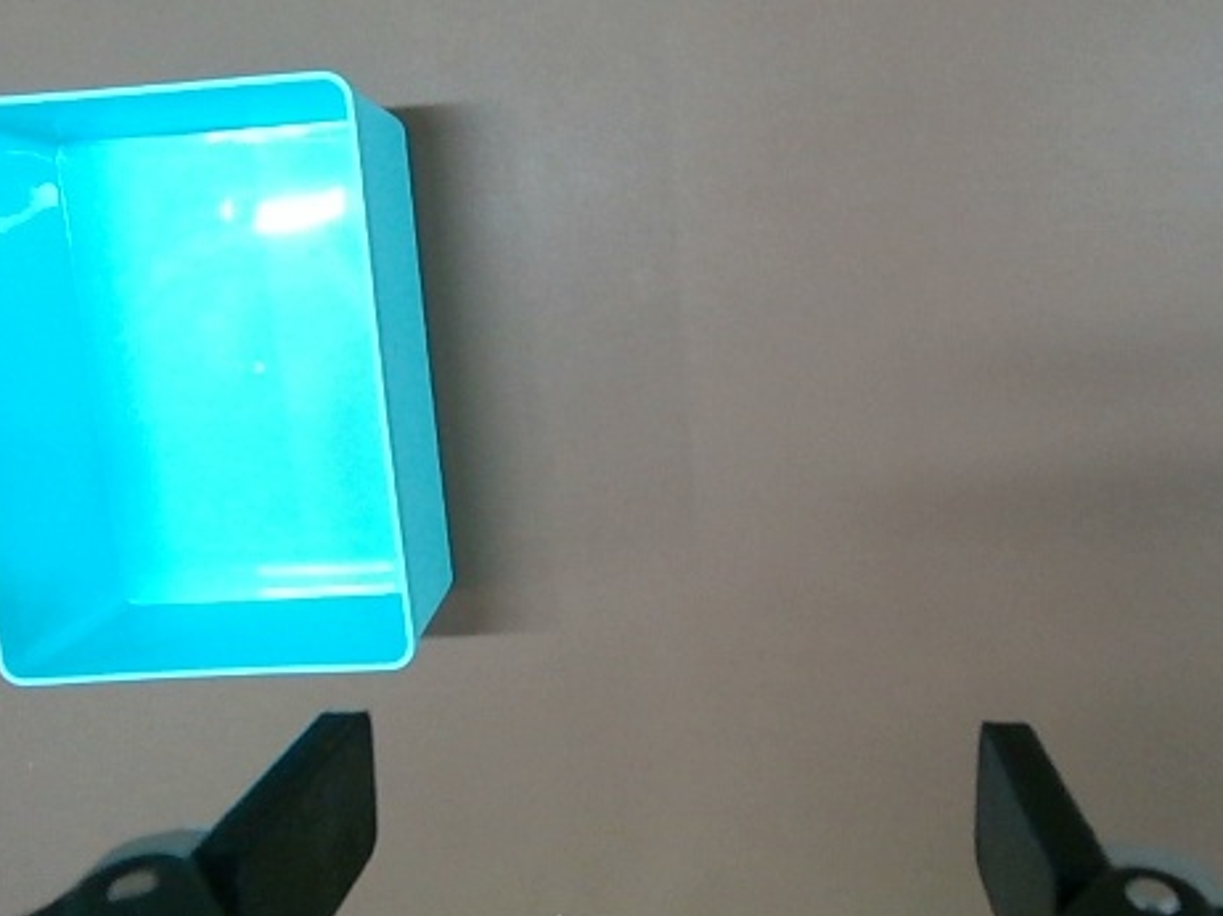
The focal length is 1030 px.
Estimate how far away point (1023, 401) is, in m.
0.632
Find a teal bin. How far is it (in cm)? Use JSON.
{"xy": [178, 276], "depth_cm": 63.9}
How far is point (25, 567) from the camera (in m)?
0.590
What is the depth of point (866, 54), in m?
0.605
